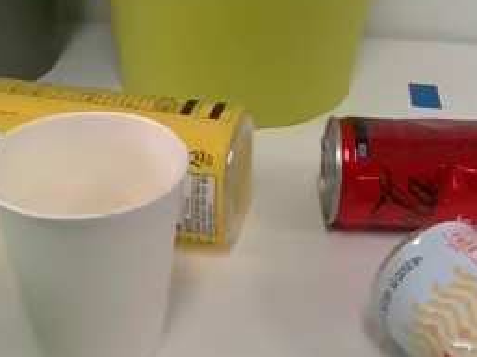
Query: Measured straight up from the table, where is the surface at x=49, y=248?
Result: approximately 6.8 centimetres
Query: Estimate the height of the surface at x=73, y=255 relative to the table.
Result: approximately 6.6 centimetres
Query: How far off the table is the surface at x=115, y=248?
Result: approximately 6.7 centimetres
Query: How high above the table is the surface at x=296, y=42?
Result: approximately 5.3 centimetres
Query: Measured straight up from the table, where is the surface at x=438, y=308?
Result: approximately 4.2 centimetres
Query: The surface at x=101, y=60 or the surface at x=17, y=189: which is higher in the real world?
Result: the surface at x=17, y=189
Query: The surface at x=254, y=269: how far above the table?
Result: approximately 0.0 centimetres
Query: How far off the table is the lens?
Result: approximately 20.7 centimetres
